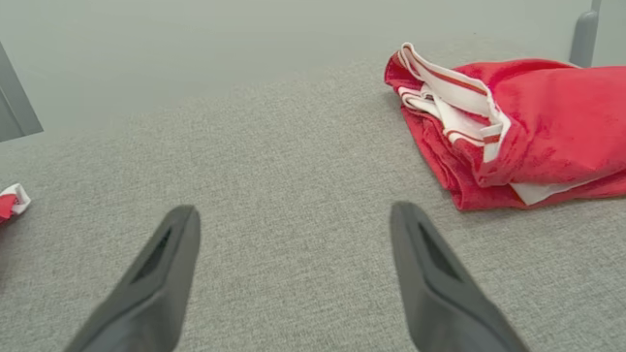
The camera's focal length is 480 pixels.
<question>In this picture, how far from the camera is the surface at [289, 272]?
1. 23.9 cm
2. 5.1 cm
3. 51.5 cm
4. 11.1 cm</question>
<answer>1</answer>
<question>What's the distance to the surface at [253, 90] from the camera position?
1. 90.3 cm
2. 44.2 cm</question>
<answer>2</answer>
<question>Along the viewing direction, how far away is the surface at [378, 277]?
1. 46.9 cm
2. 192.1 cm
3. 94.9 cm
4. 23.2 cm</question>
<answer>4</answer>
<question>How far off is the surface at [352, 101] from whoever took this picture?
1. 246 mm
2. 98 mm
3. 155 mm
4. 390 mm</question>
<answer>4</answer>
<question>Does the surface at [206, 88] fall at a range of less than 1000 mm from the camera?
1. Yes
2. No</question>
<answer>1</answer>
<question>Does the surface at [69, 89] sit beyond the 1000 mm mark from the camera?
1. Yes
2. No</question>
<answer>2</answer>
